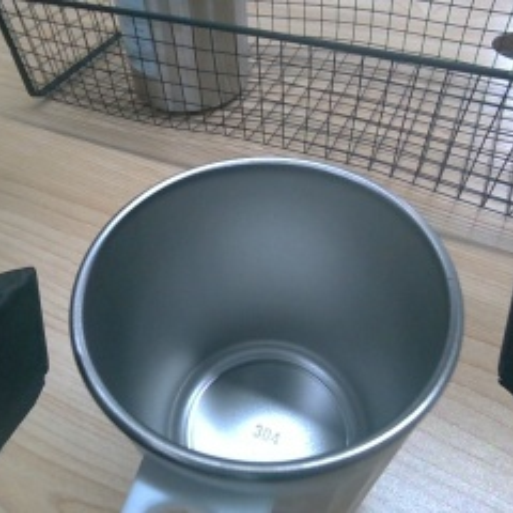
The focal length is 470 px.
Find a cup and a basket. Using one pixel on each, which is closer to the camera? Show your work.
Cup: pixel (266, 311), depth ≈ 16.5 cm
Basket: pixel (370, 103), depth ≈ 32.0 cm
Depths: 16.5 < 32.0
Answer: cup
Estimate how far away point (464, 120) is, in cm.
29.9
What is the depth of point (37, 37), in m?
0.436
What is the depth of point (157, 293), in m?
0.144
